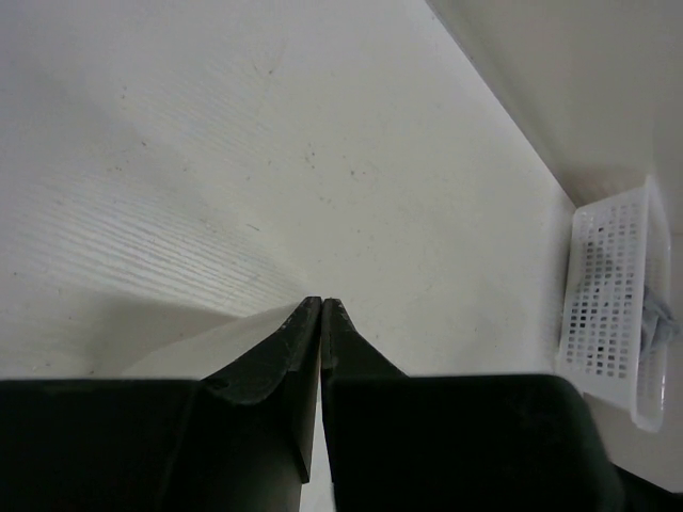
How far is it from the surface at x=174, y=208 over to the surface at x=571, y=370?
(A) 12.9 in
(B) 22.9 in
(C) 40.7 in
(B) 22.9 in
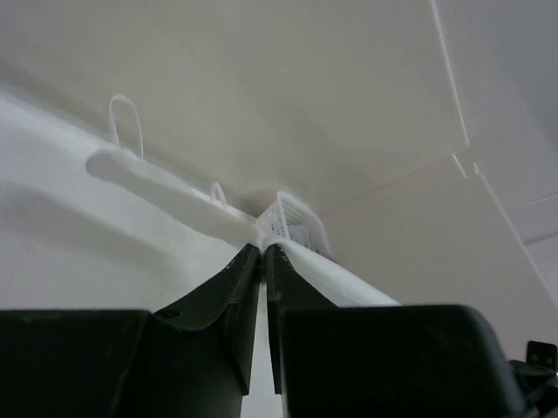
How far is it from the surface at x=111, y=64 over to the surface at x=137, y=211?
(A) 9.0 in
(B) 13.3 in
(A) 9.0 in
